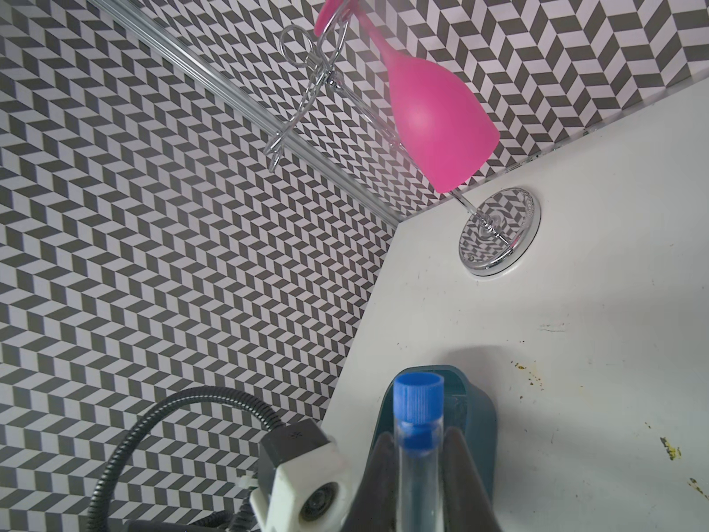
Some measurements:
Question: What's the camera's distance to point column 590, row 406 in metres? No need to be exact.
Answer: 0.24 m

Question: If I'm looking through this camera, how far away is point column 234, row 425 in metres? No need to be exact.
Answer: 0.64 m

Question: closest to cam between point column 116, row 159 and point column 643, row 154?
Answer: Point column 643, row 154

